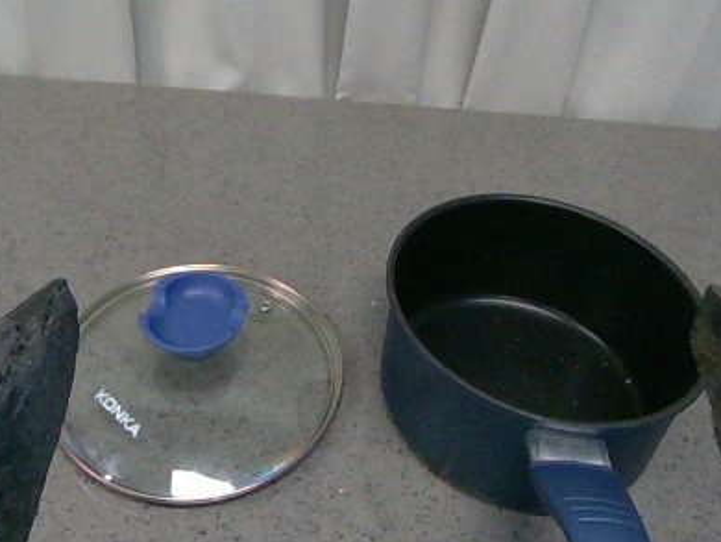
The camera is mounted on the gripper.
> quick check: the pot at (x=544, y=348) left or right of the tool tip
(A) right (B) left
(A)
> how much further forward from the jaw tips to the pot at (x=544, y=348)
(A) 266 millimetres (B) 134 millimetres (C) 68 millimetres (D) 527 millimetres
(A)
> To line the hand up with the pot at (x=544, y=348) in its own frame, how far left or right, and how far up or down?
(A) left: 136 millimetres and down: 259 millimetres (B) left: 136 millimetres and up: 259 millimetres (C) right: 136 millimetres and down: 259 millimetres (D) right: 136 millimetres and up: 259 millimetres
(C)
